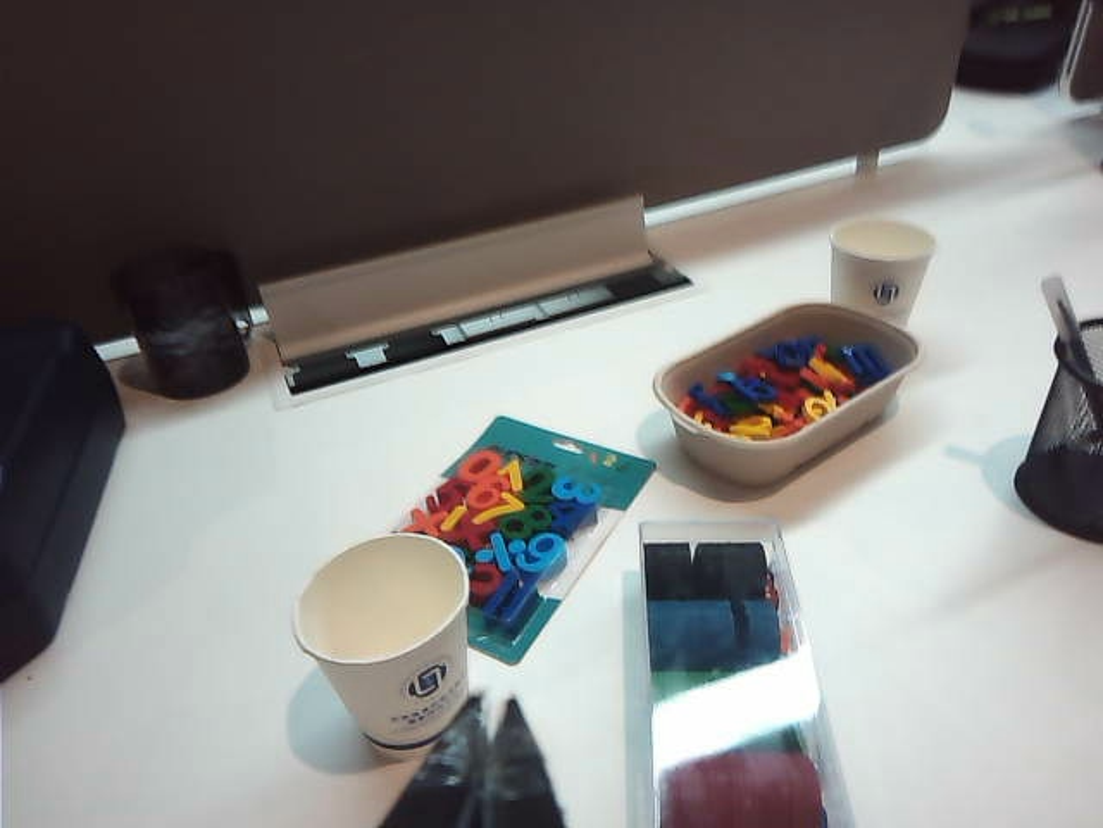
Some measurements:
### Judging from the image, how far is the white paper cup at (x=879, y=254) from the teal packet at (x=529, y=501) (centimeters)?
34.4 centimeters.

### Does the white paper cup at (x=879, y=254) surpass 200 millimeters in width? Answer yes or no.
No.

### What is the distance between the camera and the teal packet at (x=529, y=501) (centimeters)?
48.9 centimeters.

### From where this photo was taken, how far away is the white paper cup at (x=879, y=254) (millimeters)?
611 millimeters.

